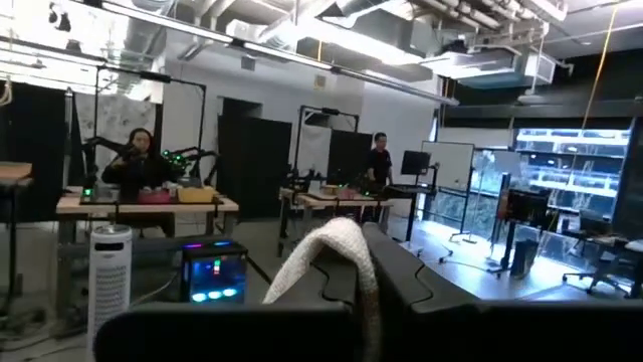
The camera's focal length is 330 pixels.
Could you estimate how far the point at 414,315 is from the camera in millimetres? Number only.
55
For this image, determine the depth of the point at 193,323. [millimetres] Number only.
36
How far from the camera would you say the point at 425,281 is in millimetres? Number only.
67
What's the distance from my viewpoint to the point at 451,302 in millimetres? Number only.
55
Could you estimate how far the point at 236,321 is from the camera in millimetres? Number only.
36
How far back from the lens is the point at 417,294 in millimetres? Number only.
61
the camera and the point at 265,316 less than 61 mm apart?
yes
